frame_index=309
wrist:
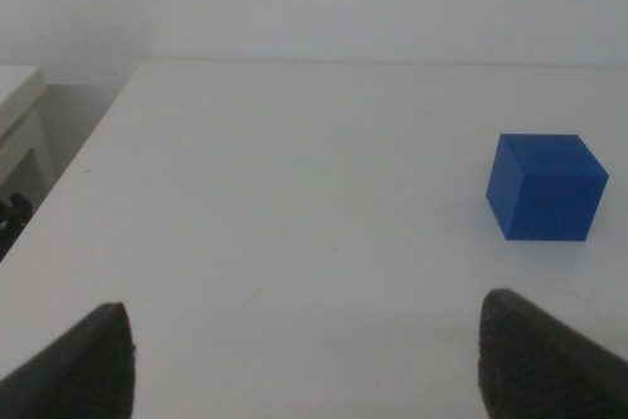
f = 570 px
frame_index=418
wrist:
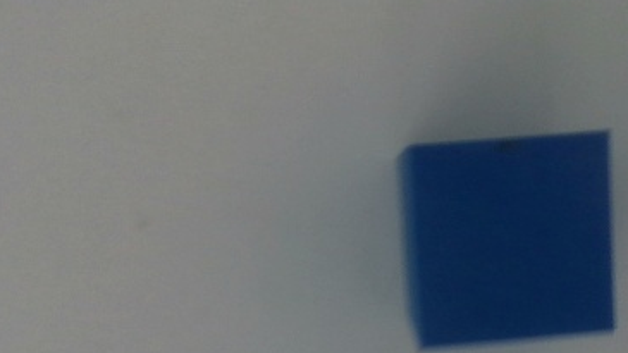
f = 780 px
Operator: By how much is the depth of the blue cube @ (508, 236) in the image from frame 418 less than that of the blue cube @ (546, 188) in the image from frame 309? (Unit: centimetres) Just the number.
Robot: 14.5
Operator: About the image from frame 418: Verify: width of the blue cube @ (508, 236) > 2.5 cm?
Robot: Yes
